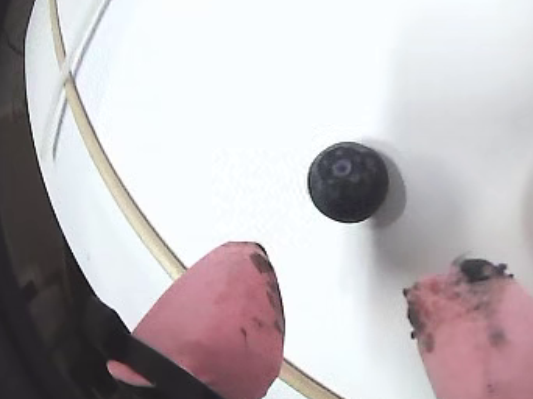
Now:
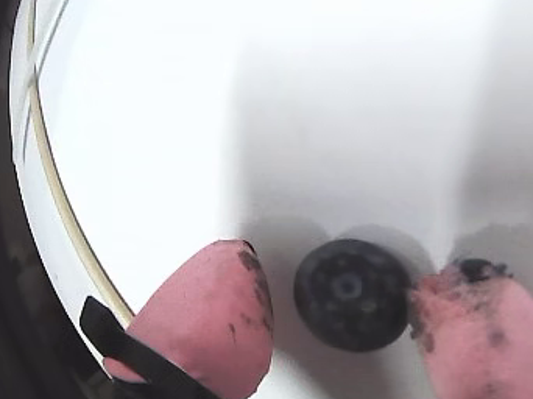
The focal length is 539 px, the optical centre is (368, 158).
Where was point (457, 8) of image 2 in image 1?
[374, 39]
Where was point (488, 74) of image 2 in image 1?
[405, 91]
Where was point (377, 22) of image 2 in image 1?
[310, 56]
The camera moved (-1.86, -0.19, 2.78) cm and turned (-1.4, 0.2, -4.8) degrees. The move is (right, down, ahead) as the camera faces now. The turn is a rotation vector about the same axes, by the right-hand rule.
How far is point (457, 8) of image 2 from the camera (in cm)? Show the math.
Same point in image 1: (374, 39)
Lens distortion: small
Corrected for the turn = (374, 39) rotated by (1.4, -0.2, 4.8) degrees = (383, 26)
Shift in x = 383 - 457 = -74 px
Pixels from centre = 383 - 368 = 15 px
Depth = (focal length * move right - pixels from centre * move ahead) / shift = (539 * (-1.86) - 15 * 2.78) / (-74) = (-1002.54 - 41.7) / (-74) = -1044.24 / (-74) = 14.1 cm
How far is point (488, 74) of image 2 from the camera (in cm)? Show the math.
Same point in image 1: (405, 91)
Lens distortion: small
Corrected for the turn = (405, 91) rotated by (1.4, -0.2, 4.8) degrees = (409, 81)
Shift in x = 409 - 488 = -79 px
Pixels from centre = 409 - 368 = 41 px
Depth = (focal length * move right - pixels from centre * move ahead) / shift = (539 * (-1.86) - 41 * 2.78) / (-79) = (-1002.54 - 113.98) / (-79) = -1116.52 / (-79) = 14.1 cm
